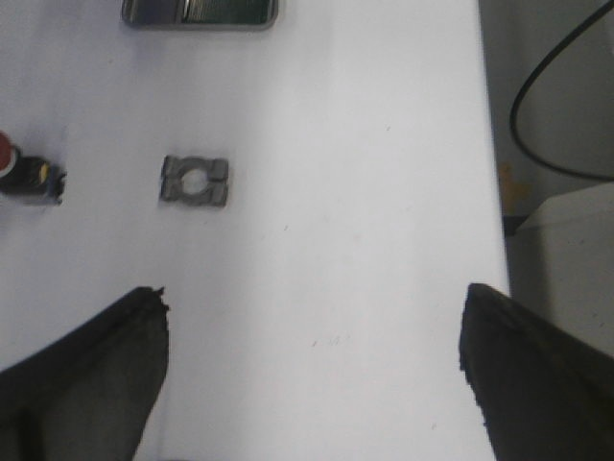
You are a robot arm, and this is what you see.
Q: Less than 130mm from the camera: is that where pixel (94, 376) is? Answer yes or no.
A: Yes
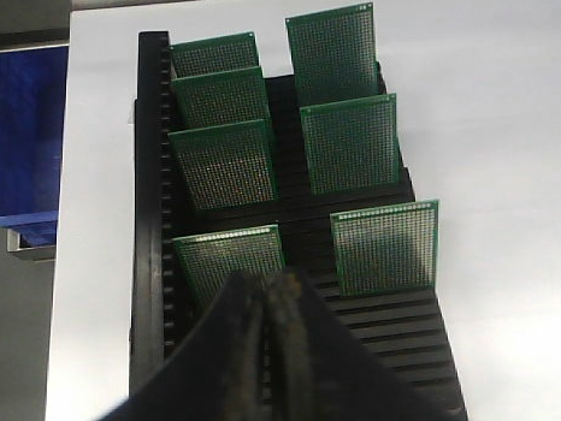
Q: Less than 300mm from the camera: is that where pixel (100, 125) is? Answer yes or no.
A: No
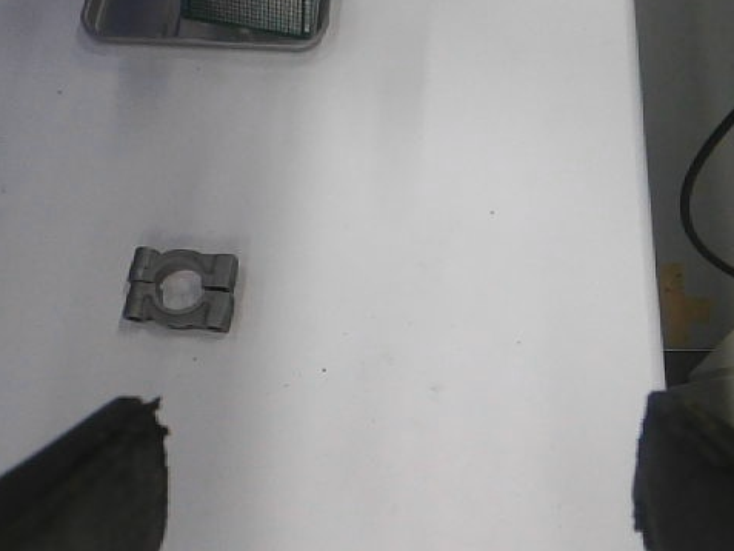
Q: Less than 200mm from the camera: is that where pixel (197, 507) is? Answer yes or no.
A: No
